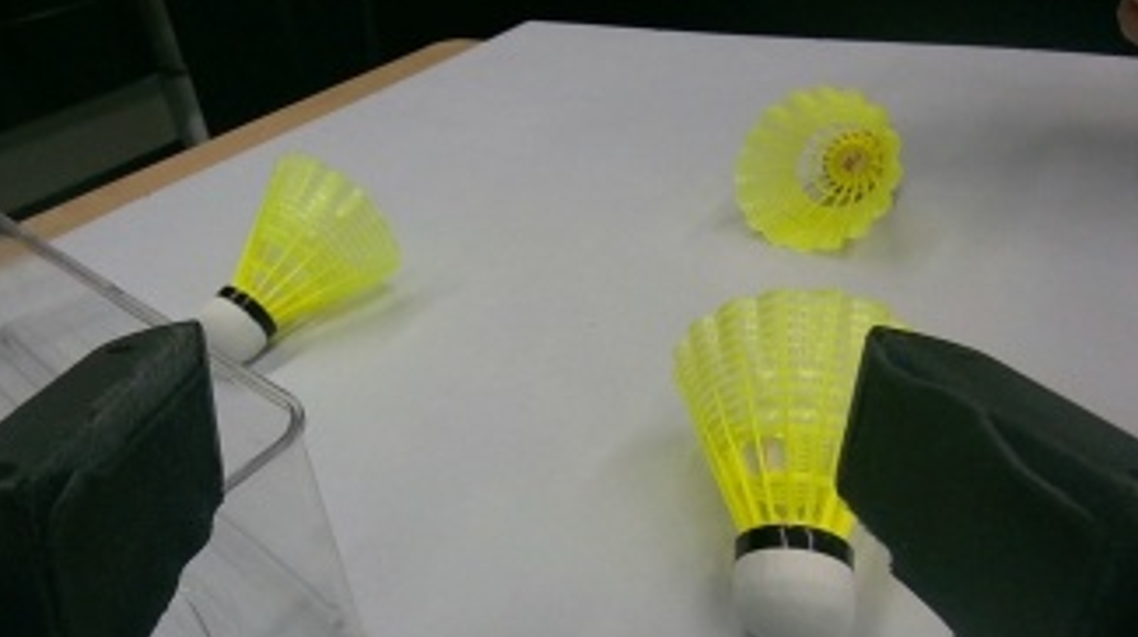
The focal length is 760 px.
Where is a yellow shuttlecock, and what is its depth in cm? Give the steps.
Pixel: (817, 159)
Edge pixels: (819, 89), (819, 250)
Size in the image = 250 − 89 = 161 px
Physical size ≈ 6.6 cm
Distance = focal length × physical size ÷ size in the image = 760 × 6.6 ÷ 161 = 31.2 cm
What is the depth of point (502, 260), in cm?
34.3
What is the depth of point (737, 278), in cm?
31.2
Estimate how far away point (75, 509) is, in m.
0.067
